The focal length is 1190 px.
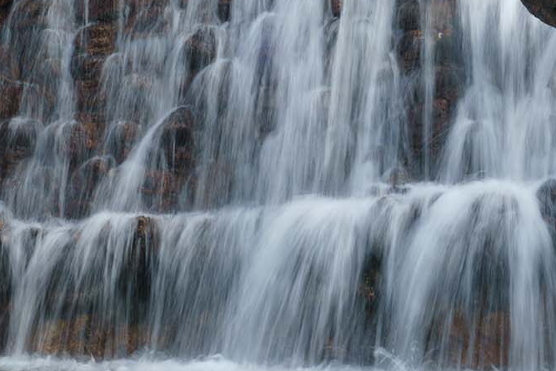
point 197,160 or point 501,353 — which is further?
point 197,160

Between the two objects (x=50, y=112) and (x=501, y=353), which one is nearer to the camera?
(x=501, y=353)

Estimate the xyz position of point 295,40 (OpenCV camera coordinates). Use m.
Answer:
(0.10, -0.80, 6.55)

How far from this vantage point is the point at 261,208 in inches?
235

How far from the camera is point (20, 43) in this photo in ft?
22.6

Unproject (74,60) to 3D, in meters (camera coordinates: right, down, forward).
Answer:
(-1.14, -0.70, 6.75)

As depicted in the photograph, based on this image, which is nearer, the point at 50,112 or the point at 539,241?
the point at 539,241

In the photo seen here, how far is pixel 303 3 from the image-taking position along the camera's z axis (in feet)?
21.8

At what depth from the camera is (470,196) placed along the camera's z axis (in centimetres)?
553

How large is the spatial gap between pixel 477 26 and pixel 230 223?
174 cm

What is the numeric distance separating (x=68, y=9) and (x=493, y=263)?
304 cm

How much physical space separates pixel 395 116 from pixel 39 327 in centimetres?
204

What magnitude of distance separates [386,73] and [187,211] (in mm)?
1265

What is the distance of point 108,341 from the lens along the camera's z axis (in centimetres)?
565

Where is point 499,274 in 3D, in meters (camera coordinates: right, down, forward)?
(0.97, 0.39, 5.24)

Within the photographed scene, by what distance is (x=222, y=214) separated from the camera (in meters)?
5.87

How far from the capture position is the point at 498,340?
5135mm

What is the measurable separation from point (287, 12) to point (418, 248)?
1.87 meters

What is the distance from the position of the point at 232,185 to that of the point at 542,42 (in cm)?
177

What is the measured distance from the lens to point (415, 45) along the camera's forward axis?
631 centimetres

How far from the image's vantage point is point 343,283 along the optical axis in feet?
17.6
